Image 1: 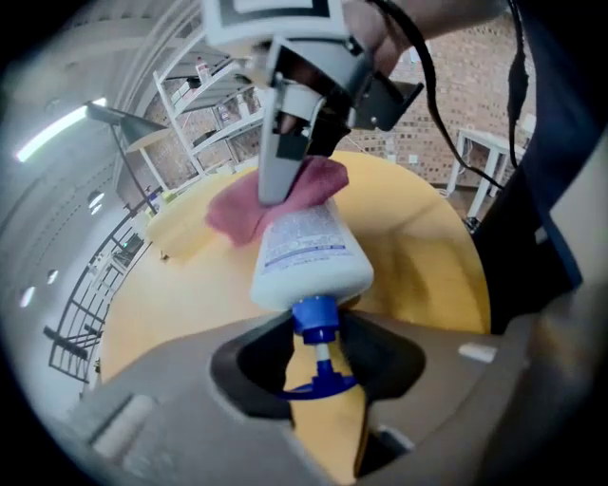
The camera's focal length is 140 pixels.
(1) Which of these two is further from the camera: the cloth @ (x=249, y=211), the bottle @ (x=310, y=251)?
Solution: The cloth.
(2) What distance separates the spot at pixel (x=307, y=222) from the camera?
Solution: About 0.129 m.
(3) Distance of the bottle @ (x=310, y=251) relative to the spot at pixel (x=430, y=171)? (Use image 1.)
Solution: About 1.819 m.
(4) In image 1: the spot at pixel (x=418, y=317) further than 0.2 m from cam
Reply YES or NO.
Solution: NO.
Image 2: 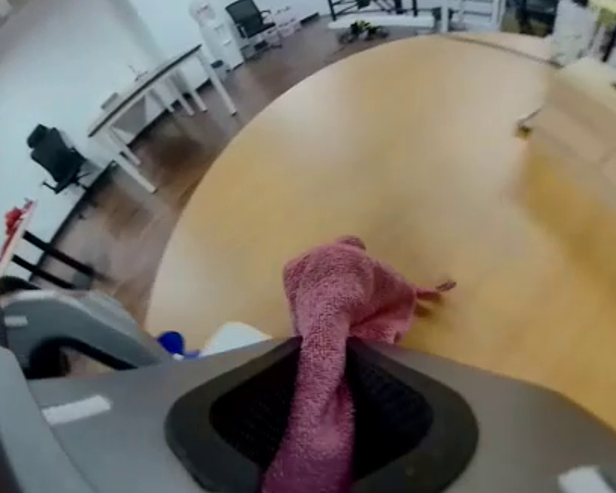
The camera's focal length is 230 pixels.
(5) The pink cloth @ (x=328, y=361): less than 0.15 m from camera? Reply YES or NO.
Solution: YES.
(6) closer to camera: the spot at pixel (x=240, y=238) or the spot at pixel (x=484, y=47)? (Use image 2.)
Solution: The spot at pixel (x=240, y=238).
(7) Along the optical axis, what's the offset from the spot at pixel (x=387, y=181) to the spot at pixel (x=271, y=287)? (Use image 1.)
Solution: About -0.135 m.
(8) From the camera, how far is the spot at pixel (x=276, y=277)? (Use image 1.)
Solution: About 0.104 m.
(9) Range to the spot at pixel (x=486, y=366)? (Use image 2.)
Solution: About 0.123 m.
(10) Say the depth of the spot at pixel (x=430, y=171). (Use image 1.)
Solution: About 1.163 m.
